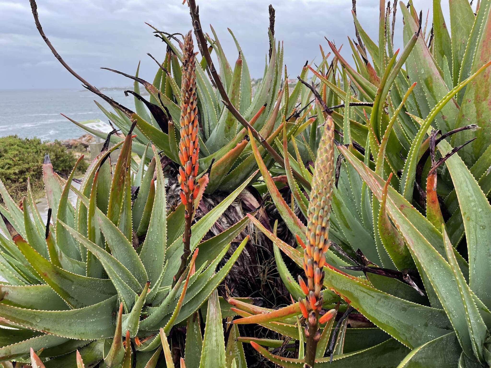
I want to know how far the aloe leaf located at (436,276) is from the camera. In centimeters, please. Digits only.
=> 98
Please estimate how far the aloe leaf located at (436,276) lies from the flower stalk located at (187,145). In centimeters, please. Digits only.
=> 62
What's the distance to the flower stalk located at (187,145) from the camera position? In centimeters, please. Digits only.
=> 94
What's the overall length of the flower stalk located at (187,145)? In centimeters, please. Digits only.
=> 53
